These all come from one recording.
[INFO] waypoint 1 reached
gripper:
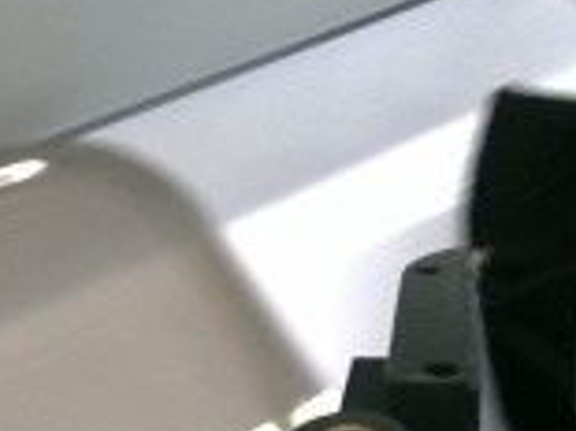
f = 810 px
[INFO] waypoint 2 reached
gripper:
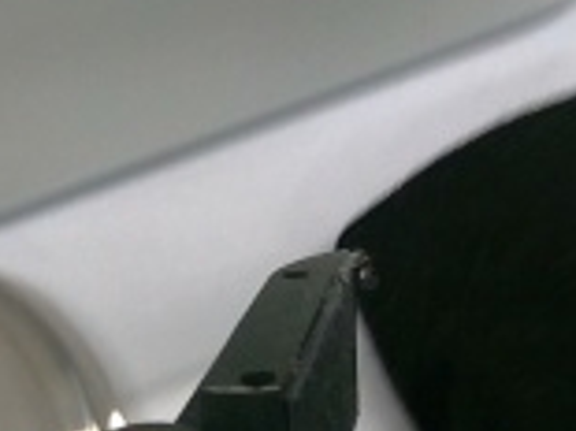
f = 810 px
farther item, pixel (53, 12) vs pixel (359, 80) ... Pixel (359, 80)
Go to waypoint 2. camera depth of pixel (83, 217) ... 16 cm
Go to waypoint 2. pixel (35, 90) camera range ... 13 cm
